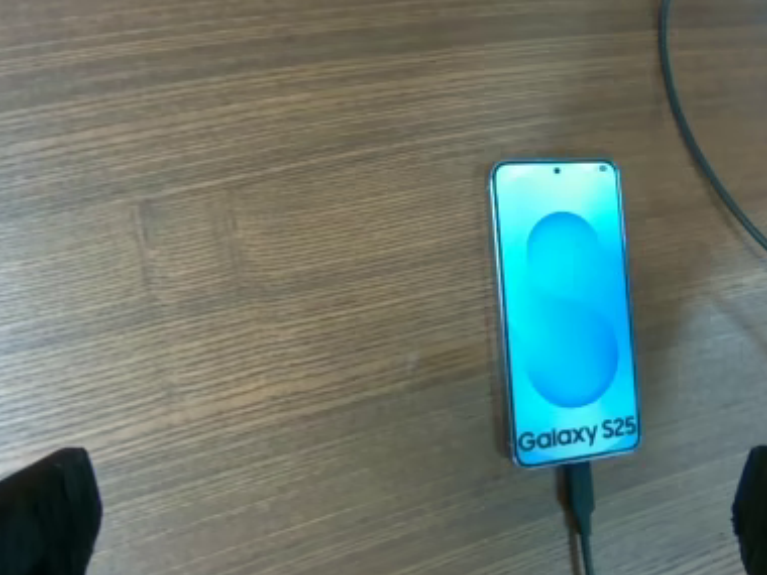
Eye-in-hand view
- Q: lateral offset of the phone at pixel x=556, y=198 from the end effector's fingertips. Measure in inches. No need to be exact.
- For the phone at pixel x=556, y=198: 3 inches right.
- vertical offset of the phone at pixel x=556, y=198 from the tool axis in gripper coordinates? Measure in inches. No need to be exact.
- The gripper should go 2 inches down.
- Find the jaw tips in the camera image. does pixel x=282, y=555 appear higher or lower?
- Pixel x=282, y=555 is lower in the camera image.
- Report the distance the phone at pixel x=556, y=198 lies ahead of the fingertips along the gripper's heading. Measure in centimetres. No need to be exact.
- 23 centimetres along the approach axis.
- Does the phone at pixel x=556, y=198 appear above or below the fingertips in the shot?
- In the shot, the phone at pixel x=556, y=198 is above the fingertips.
